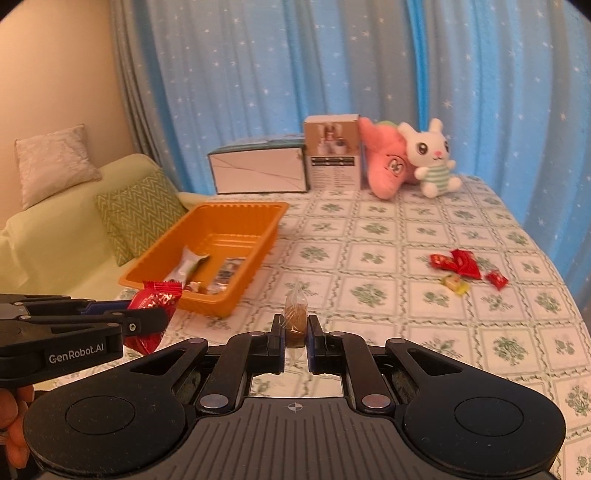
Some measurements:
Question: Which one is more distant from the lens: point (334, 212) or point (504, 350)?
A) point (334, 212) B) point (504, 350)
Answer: A) point (334, 212)

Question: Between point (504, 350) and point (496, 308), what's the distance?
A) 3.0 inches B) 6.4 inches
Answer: A) 3.0 inches

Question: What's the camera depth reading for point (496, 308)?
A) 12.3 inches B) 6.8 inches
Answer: A) 12.3 inches

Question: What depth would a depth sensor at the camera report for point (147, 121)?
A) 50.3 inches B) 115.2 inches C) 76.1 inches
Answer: A) 50.3 inches

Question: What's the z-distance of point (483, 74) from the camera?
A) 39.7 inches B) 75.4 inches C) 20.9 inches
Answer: C) 20.9 inches

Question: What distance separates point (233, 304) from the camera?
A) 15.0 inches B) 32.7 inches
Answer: A) 15.0 inches

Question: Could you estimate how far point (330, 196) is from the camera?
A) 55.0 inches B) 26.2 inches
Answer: B) 26.2 inches

